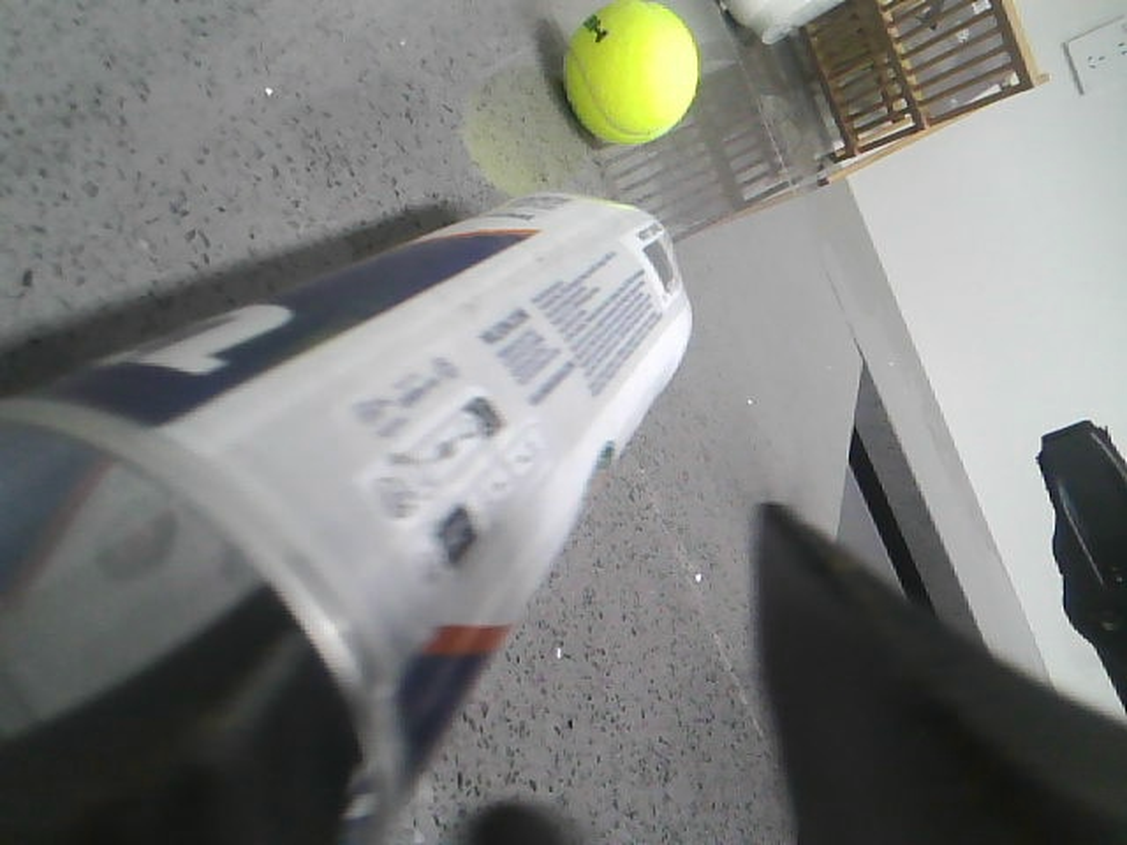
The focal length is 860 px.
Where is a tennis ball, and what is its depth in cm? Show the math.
Position in the image: (631, 66)
Opposite edges: (566, 72), (698, 72)
Size in pixels = 698 - 566 = 132 px
Real size ≈ 6.5 cm
Distance from the camera = focal length × real size / size in pixels = 860 × 6.5 / 132 = 42.3 cm
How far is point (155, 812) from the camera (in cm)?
6.1
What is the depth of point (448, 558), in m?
0.119
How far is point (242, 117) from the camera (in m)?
0.225
